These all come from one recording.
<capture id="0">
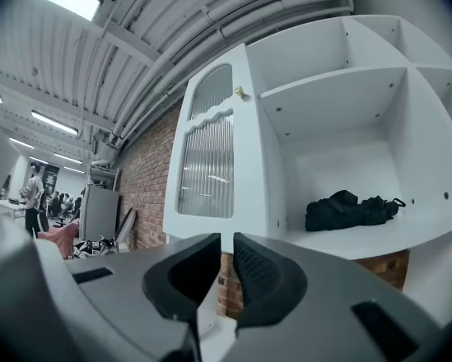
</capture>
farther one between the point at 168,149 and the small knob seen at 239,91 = point at 168,149
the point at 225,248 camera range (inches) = 8
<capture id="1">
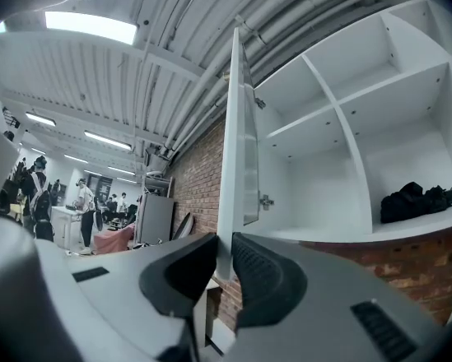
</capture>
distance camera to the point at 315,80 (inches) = 16
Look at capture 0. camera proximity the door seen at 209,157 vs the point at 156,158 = door seen at 209,157
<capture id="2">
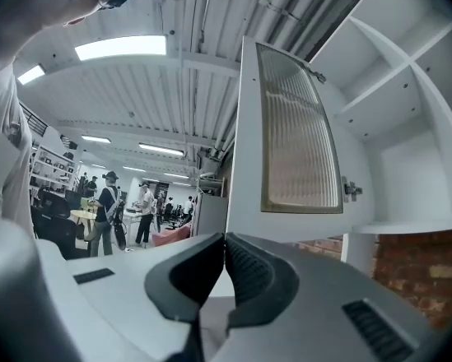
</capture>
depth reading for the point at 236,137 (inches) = 8
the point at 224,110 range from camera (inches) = 79
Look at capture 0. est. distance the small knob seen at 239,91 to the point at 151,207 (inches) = 46
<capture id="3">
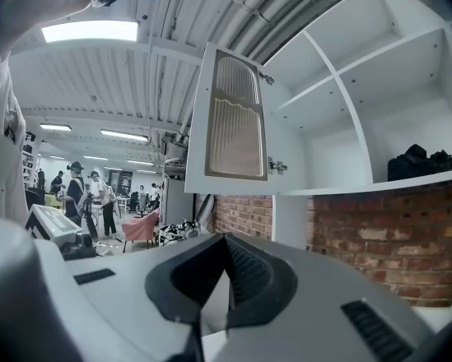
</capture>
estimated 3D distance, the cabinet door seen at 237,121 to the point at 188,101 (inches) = 87
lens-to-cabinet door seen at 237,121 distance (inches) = 15
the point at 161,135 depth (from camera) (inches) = 131
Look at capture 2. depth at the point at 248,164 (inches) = 8
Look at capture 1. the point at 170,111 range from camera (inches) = 76
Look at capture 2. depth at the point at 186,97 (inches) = 68
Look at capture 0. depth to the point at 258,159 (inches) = 8
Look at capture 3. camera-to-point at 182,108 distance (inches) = 87
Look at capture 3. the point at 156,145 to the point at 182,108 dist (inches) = 89
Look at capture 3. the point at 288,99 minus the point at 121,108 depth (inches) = -55
